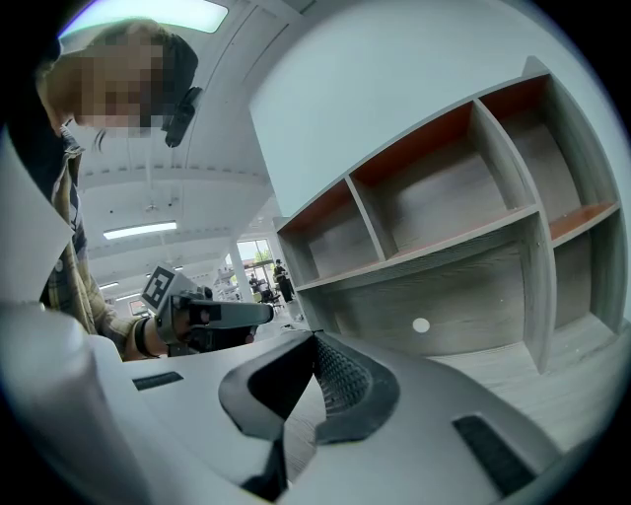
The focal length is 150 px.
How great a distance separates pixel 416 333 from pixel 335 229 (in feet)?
1.41

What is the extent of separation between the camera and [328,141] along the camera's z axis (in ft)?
1.46

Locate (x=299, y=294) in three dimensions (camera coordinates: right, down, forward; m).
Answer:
(-0.052, 0.131, 0.495)

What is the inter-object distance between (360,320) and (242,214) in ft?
11.24

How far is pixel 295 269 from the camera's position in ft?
1.71

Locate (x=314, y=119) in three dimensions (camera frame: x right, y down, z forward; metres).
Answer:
(-0.002, -0.540, 0.462)

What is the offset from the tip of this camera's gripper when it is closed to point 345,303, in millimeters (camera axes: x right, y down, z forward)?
(122, 121, 421)

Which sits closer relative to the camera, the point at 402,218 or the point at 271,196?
the point at 402,218

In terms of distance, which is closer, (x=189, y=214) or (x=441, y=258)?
(x=441, y=258)

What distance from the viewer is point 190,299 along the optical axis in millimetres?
152

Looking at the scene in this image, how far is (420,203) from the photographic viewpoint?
318 mm

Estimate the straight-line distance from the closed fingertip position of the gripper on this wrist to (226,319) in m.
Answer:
0.11

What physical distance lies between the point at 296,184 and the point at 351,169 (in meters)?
0.34

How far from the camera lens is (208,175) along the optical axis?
1.68 m

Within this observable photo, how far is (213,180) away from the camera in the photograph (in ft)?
5.83

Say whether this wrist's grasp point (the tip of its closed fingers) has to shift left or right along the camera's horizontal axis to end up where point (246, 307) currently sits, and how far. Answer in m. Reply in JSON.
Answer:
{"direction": "left", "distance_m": 0.076}

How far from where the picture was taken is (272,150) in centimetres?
65.8

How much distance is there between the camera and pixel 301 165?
54.7 cm

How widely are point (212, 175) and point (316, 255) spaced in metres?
2.20

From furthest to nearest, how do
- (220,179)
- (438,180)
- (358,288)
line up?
1. (220,179)
2. (358,288)
3. (438,180)

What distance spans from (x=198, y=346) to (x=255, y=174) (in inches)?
105.23

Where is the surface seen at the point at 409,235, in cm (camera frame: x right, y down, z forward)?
(25.2, -5.6, 35.1)

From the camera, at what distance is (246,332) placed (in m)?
0.17

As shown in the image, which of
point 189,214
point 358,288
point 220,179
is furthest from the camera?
point 189,214

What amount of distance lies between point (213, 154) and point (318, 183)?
1962mm

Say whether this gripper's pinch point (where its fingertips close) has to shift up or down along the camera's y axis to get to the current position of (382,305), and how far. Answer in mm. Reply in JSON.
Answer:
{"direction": "down", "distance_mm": 102}

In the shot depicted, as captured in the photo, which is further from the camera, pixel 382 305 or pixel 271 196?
pixel 271 196
